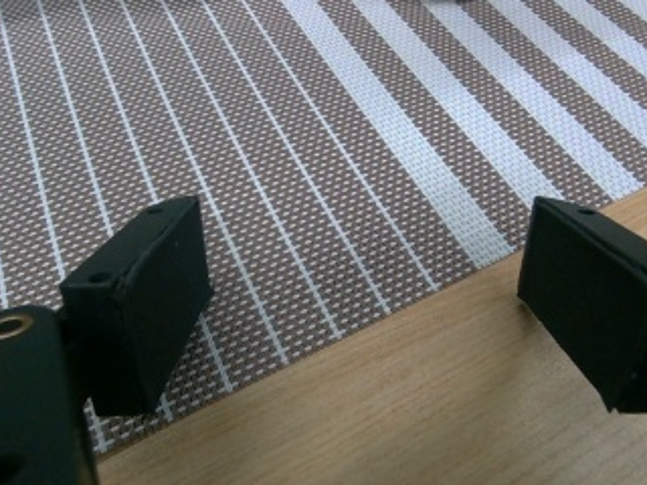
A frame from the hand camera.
- line length the spot at (421, 213) to the brown-and-white striped placemat @ (263, 130) (centimeters): 5.2
- point-to-point distance the spot at (423, 87)–the spot at (207, 253) (centimeters): 8.4
- camera range to the brown-and-white striped placemat @ (263, 130) (centimeters): 12.9
- more remote of the spot at (423, 87) and the spot at (207, 253): spot at (423, 87)
- the spot at (421, 213) depth estimate (centimeters): 11.5
- camera-to-spot at (476, 95) distance (centimeters): 13.6
- 3D distance between the spot at (342, 261) and the spot at (516, 261) (centimeters): 4.4
- the spot at (516, 261) distance from viewpoint (centimeters): 10.9
